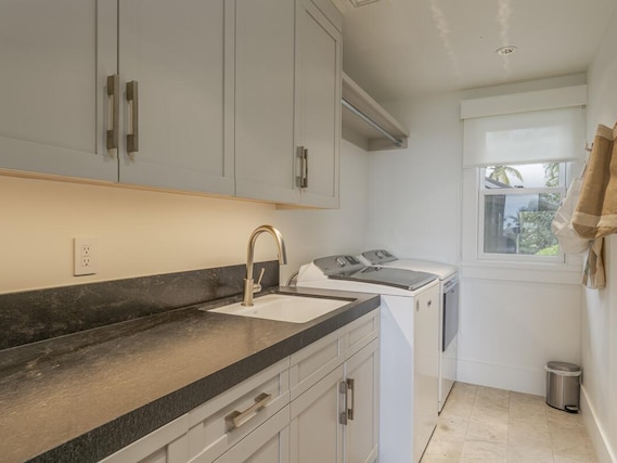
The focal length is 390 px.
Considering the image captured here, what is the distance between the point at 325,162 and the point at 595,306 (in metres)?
1.91

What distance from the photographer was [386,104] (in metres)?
3.58

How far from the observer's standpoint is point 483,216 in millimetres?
3274

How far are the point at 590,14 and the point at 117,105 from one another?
2.50 meters

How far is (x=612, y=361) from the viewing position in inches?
77.0

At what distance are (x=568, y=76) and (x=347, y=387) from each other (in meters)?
2.90

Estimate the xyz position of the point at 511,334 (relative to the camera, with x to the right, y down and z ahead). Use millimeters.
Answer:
(1648, 838, 3140)

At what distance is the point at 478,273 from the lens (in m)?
3.22

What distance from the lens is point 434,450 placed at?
7.53 ft

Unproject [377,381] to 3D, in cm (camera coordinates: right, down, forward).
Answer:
(37, 79, 204)

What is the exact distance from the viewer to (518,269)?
3.10 metres

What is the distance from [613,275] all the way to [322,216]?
1699 mm

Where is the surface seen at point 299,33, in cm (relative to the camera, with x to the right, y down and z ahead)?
(-4, -92, 179)

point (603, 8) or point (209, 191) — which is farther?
point (603, 8)

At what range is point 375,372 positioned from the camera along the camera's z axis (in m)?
2.01

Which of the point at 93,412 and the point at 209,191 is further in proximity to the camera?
the point at 209,191

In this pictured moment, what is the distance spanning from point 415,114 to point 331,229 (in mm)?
1402

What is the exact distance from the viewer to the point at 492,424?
259cm

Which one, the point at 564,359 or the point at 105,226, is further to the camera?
the point at 564,359

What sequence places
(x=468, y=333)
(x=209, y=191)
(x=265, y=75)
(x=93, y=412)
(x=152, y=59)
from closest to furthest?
1. (x=93, y=412)
2. (x=152, y=59)
3. (x=209, y=191)
4. (x=265, y=75)
5. (x=468, y=333)

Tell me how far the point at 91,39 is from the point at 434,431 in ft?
8.90

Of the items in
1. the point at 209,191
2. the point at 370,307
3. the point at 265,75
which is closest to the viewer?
the point at 209,191

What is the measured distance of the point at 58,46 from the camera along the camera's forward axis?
0.86 m
